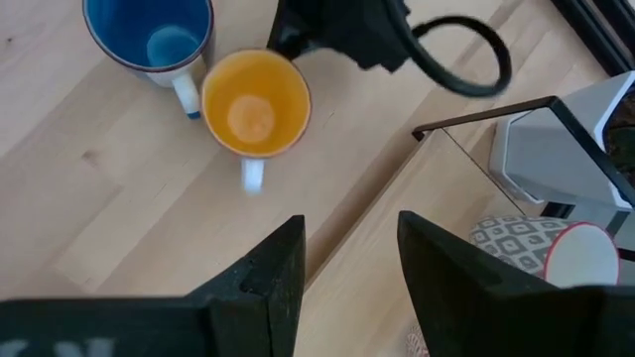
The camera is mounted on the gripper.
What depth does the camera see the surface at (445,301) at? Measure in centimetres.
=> Looks like 7.4 centimetres.
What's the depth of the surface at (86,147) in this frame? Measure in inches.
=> Around 12.2 inches.
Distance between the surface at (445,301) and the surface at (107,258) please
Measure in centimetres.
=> It comes to 34.3 centimetres.
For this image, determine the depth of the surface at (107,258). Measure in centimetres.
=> About 31.8 centimetres from the camera.
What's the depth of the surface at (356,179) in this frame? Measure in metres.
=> Estimated at 0.381 metres.
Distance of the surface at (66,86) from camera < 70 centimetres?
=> yes
